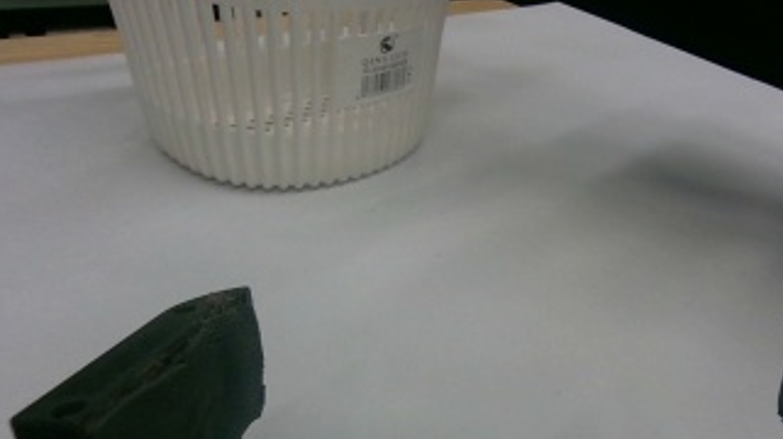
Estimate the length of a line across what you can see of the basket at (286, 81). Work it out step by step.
Physical size: about 13.6 cm
Edge pixels: (137, 92), (430, 92)
Size in pixels = 430 - 137 = 293 px
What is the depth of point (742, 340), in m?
0.23
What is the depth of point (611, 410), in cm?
19.1
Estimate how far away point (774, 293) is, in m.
0.26
